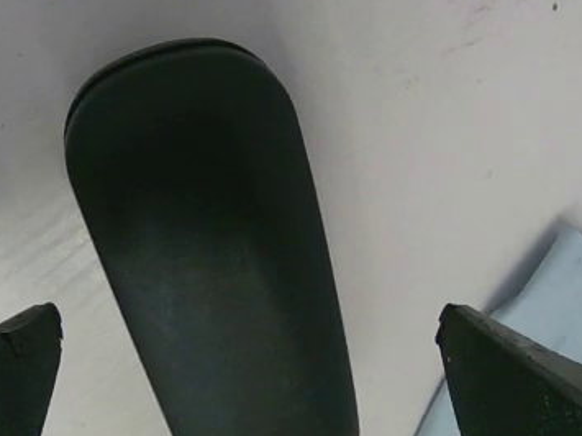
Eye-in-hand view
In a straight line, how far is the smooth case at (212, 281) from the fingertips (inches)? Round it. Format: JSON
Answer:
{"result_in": 1}
